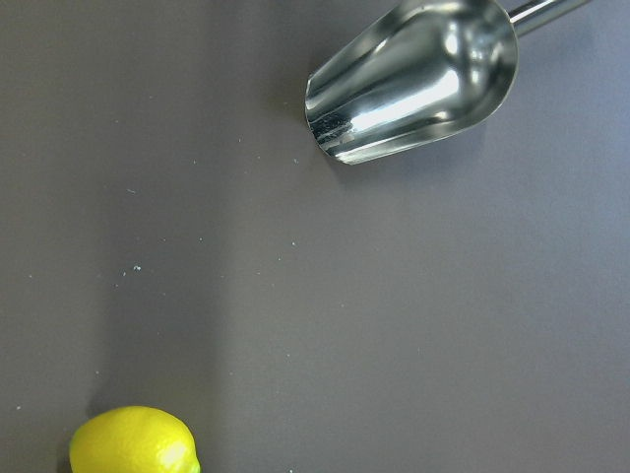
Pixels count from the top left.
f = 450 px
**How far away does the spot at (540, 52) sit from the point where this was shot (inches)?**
13.7 in from the camera.

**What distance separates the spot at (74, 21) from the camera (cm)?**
Estimated at 33.1 cm.

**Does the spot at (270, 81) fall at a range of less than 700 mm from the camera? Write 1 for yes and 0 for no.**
1

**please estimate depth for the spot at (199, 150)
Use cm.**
34.2 cm, roughly.

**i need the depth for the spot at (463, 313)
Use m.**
About 0.360 m.

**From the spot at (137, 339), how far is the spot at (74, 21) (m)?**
They're about 0.240 m apart.

